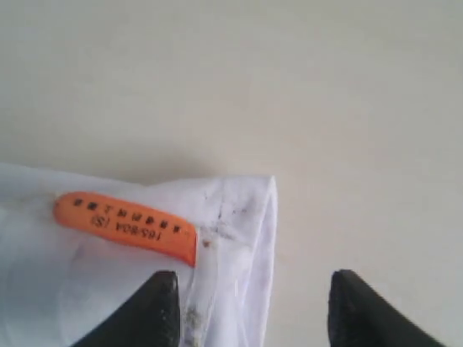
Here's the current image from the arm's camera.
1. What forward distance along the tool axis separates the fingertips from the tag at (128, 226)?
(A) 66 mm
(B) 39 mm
(B) 39 mm
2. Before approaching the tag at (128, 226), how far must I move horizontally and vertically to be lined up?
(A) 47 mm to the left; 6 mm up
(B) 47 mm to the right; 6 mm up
(A) 47 mm to the left; 6 mm up
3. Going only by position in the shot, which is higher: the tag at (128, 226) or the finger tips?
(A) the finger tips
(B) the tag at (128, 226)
(B) the tag at (128, 226)
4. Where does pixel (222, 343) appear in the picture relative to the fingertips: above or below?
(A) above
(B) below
(B) below
